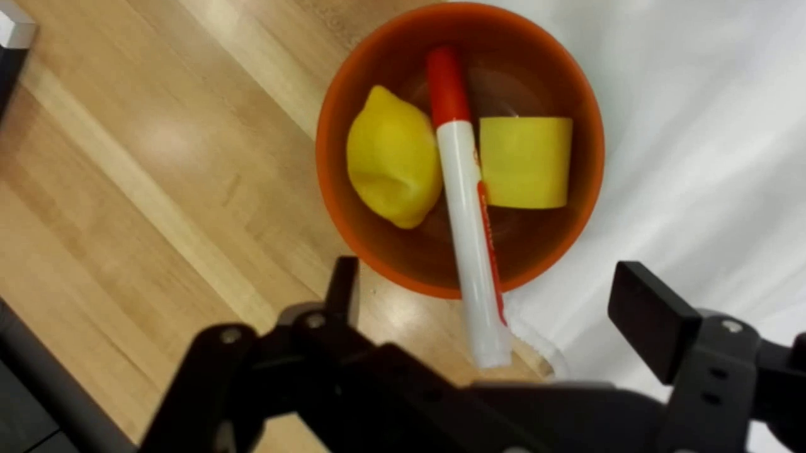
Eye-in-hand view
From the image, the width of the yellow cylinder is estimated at 3.6 cm.
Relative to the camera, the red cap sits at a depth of 19.9 cm.
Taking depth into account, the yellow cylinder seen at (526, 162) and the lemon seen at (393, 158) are 5.5 cm apart.
